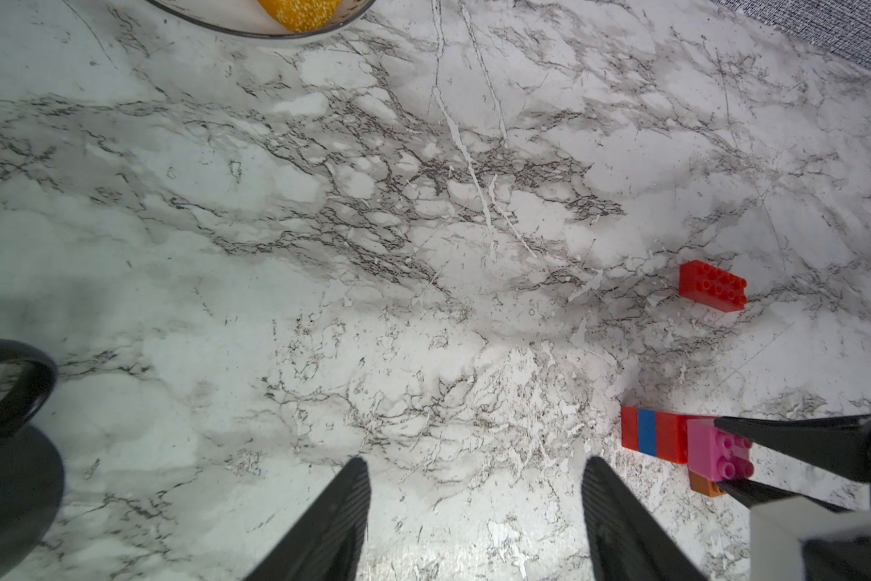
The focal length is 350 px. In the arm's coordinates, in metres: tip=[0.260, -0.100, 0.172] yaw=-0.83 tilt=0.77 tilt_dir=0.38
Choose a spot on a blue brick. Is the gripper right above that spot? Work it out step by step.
Blue brick: at (646, 416)
Where the gripper would land: (397, 409)
Offset right in the picture ≈ 0.187 m
Offset up in the picture ≈ -0.008 m
Picture right, in the arm's axes = (cos(yaw), sin(yaw)) = (cos(-0.83), sin(-0.83)) = (0.675, -0.738)
Picture up, in the arm's axes = (-sin(yaw), cos(yaw)) = (0.738, 0.675)
Move = offset right × picture right + offset up × picture up = 0.187 × (0.675, -0.738) + (-0.008) × (0.738, 0.675) = (0.120, -0.143) m
Target = tip + move = (0.260, -0.100) + (0.120, -0.143) = (0.380, -0.243) m
Distance to move = √(0.120² + (-0.143)²) = 0.187 m
Lined up (within 0.02 m)? 0.187 ≥ 0.02, so no
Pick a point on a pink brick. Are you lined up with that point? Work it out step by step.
Pink brick: at (715, 450)
Where the gripper would land: (397, 409)
Offset right in the picture ≈ 0.184 m
Offset up in the picture ≈ -0.020 m
Picture right, in the arm's axes = (cos(yaw), sin(yaw)) = (cos(-0.83), sin(-0.83)) = (0.675, -0.738)
Picture up, in the arm's axes = (-sin(yaw), cos(yaw)) = (0.738, 0.675)
Move = offset right × picture right + offset up × picture up = 0.184 × (0.675, -0.738) + (-0.020) × (0.738, 0.675) = (0.109, -0.149) m
Target = tip + move = (0.260, -0.100) + (0.109, -0.149) = (0.369, -0.249) m
Distance to move = √(0.109² + (-0.149)²) = 0.185 m
Lined up (within 0.02 m)? 0.185 ≥ 0.02, so no
